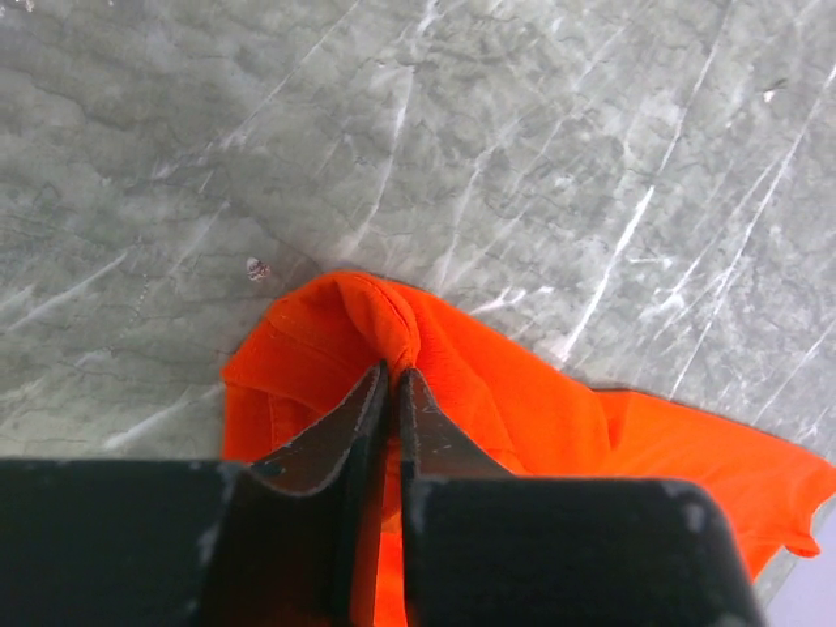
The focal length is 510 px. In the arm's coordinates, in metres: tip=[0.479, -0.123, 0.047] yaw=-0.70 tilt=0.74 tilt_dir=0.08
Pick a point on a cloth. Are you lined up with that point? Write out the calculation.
Cloth: at (541, 423)
Where the gripper would land, going straight down: (374, 359)
Error right in the picture ≈ 0.080 m
Error up in the picture ≈ -0.052 m
Picture right, in the arm's axes = (cos(yaw), sin(yaw)) = (cos(-0.70), sin(-0.70)) = (0.765, -0.644)
Picture up, in the arm's axes = (-sin(yaw), cos(yaw)) = (0.644, 0.765)
Move = error right × picture right + error up × picture up = 0.080 × (0.765, -0.644) + (-0.052) × (0.644, 0.765) = (0.028, -0.091) m
Target = tip + move = (0.479, -0.123) + (0.028, -0.091) = (0.507, -0.214) m
Distance to move = √(0.028² + (-0.091)²) = 0.095 m
Lined up (within 0.02 m)? 0.095 ≥ 0.02, so no
